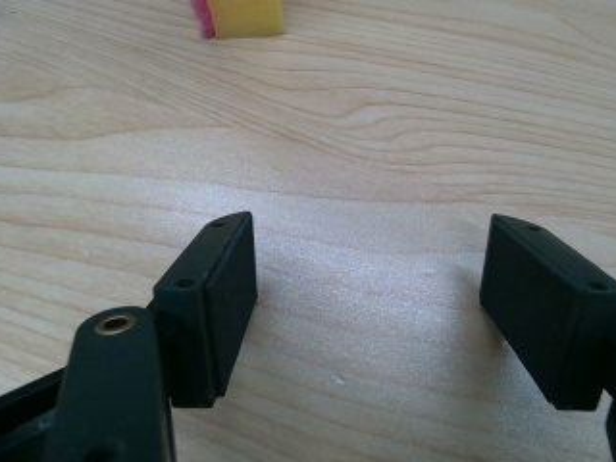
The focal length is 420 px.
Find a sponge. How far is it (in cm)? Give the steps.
Position in the image: (247, 24)
Opposite edges: (201, 19), (282, 19)
Size in the image = 282 - 201 = 81 px
Real size ≈ 2.9 cm
Distance from the camera = focal length * real size / size in the image = 420 * 2.9 / 81 = 15.0 cm
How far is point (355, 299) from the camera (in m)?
0.11
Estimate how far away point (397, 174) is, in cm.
12.7
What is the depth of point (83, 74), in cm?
14.7
